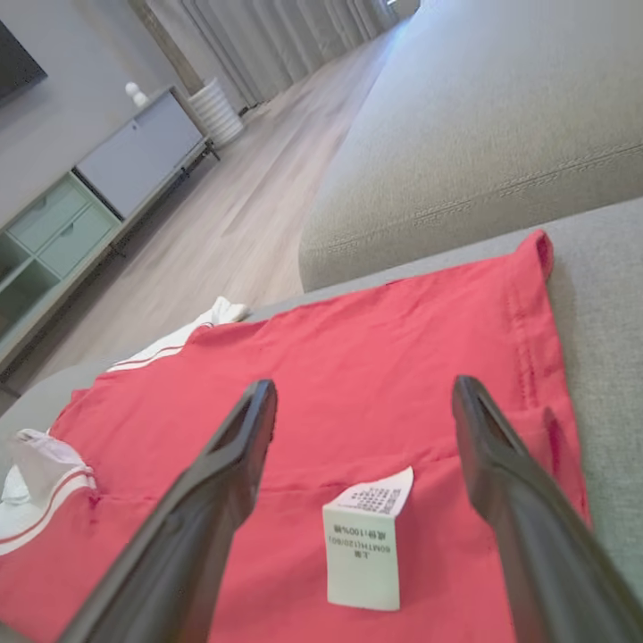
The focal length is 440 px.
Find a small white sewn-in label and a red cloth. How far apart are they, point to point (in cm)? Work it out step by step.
Small white sewn-in label: pixel (359, 516), depth ≈ 14.4 cm
Red cloth: pixel (363, 355), depth ≈ 24.8 cm
Gap across the image ≈ 5.3 cm
Depth gap = 24.8 - 14.4 = 10.4 cm
Straight-line distance = √(gap across the image² + depth gap²) = √(5.3² + 10.4²) = 11.7 cm
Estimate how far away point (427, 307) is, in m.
0.25
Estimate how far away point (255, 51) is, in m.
3.28
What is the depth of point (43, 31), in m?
2.29
